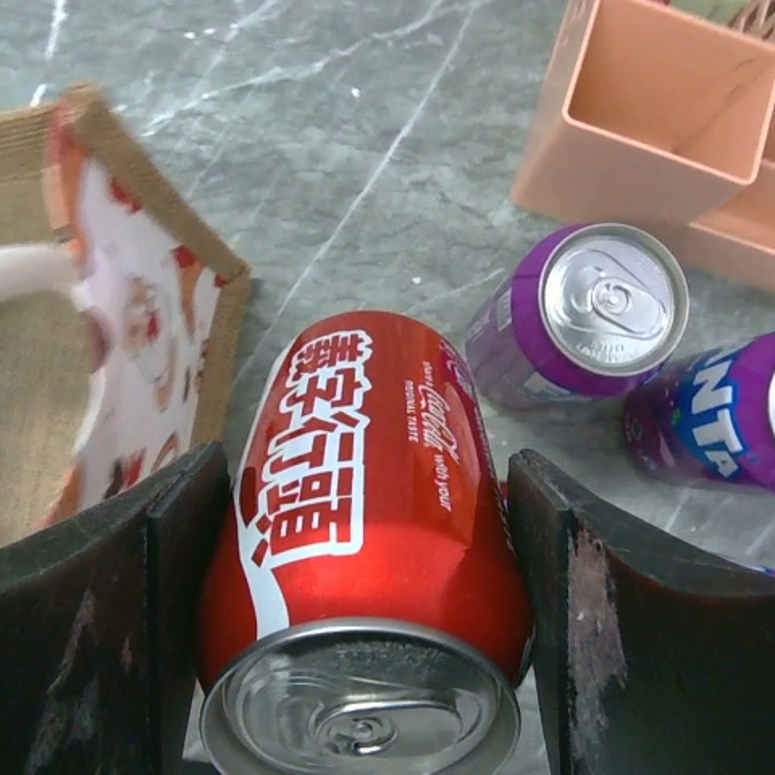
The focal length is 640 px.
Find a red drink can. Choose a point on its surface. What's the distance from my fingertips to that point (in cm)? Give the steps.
Where the fingertips would meet: pixel (384, 454), depth ≈ 14.9 cm
Red drink can: pixel (365, 620), depth ≈ 9.4 cm
Forward = object depth - fingertip depth = 9.4 - 14.9 = -5.5 cm
Right of the fingertips ≈ -0.2 cm
Down from the fingertips ≈ 1.8 cm
Total distance = √(forward² + right² + down²) = √((-5.5)² + (-0.2)² + 1.8²) = 5.8 cm
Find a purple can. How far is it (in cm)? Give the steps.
Position in the image: (588, 315)
Edge pixels: (563, 229), (587, 397)
Size in the image = √((587 - 563)² + (397 - 229)²) = 170 px
True size ≈ 6.1 cm
Distance = focal length · true size / size in the image = 640 · 6.1 / 170 = 23.0 cm
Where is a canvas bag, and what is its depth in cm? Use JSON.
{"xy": [28, 410], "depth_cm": 30.9}
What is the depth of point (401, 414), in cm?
13.2
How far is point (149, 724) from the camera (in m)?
0.10
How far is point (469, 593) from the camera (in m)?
0.10
